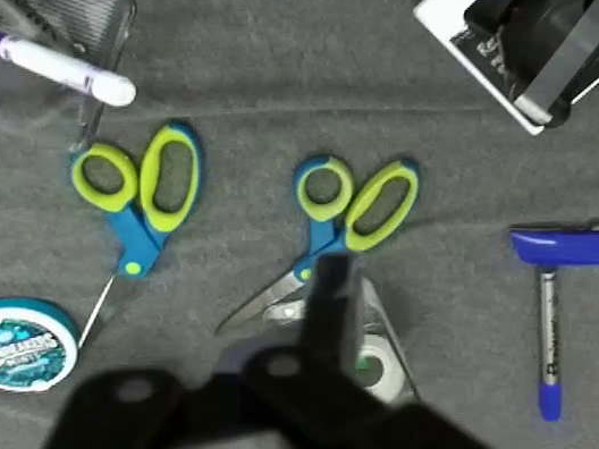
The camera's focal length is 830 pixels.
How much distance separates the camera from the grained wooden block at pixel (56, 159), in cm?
Grained wooden block not visible
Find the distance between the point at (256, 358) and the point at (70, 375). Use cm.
Approx. 58.9 cm
